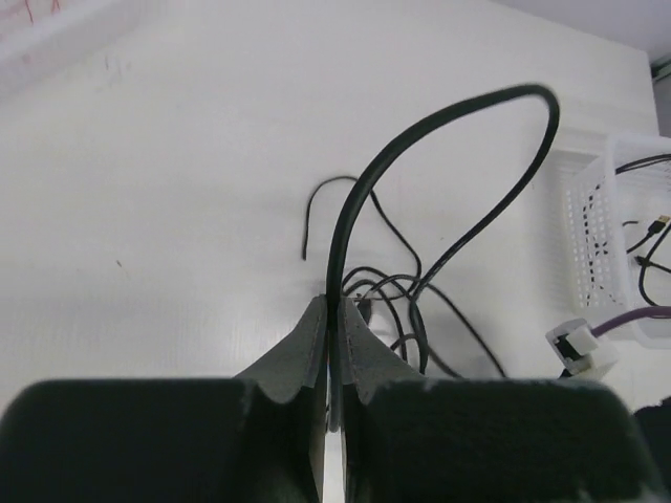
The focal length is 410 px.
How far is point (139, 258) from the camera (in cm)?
39.8
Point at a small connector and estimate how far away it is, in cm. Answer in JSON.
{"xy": [588, 356], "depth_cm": 32.4}
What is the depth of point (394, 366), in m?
0.082
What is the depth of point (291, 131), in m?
0.468
